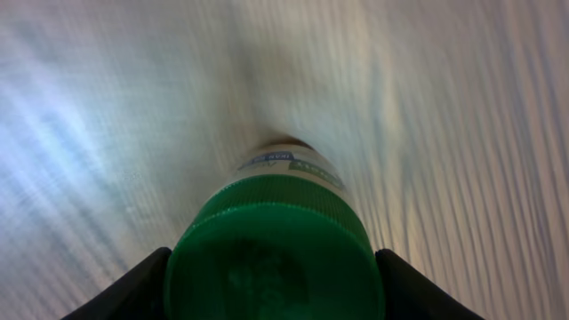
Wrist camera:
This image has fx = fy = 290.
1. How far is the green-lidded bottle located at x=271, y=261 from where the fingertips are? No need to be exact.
The distance separating the green-lidded bottle located at x=271, y=261 from the fingertips is 1 in.
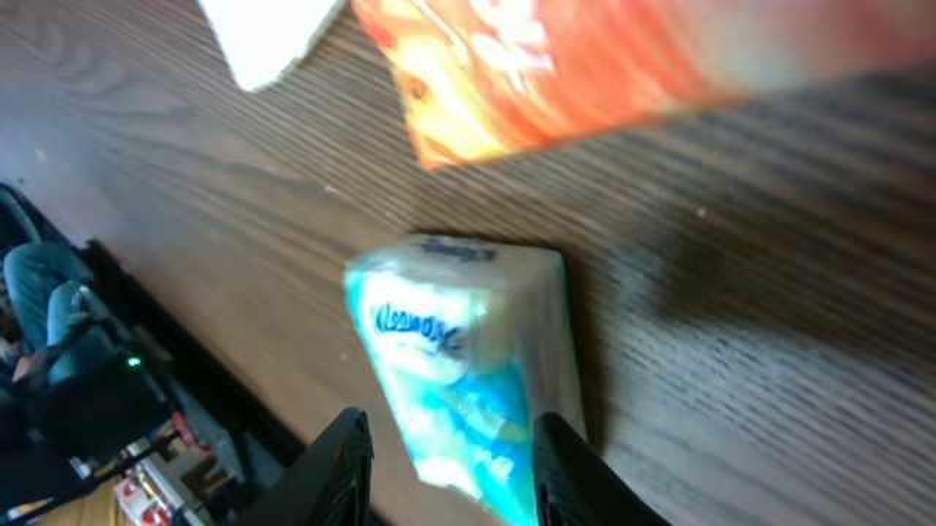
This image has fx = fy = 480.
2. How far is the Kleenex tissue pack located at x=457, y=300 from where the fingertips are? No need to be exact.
The distance separating the Kleenex tissue pack located at x=457, y=300 from the fingertips is 1 in.
